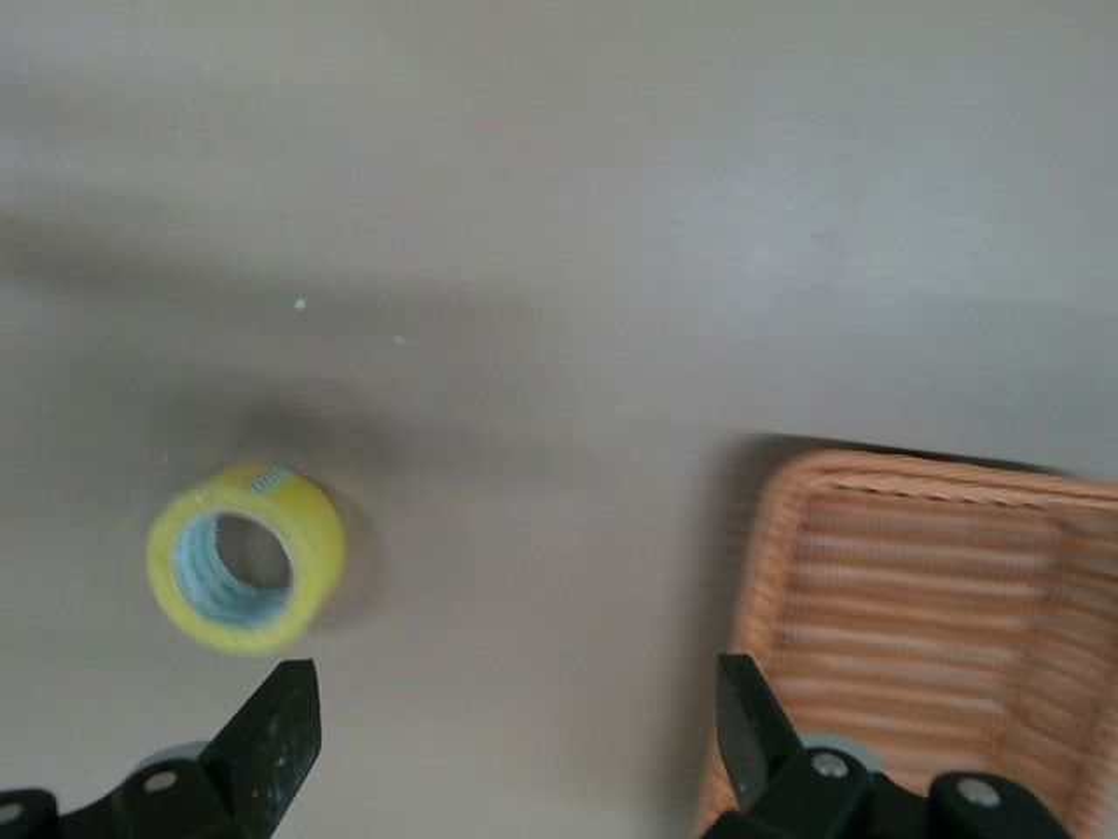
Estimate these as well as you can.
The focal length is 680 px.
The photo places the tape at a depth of 40.6cm.
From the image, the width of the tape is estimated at 10.3cm.
